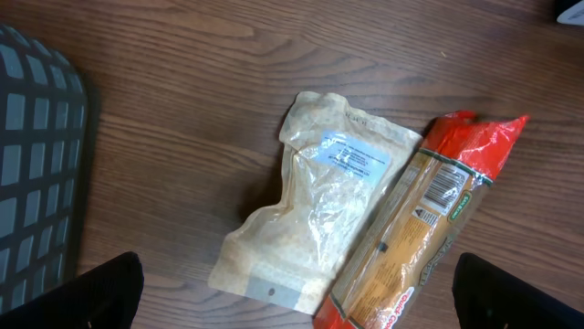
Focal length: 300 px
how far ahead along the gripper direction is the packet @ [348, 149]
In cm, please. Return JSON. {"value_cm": 19.3}
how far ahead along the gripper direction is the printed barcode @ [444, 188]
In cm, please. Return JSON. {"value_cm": 16.4}
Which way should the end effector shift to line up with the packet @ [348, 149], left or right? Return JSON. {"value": "right"}
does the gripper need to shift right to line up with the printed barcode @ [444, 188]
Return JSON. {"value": true}
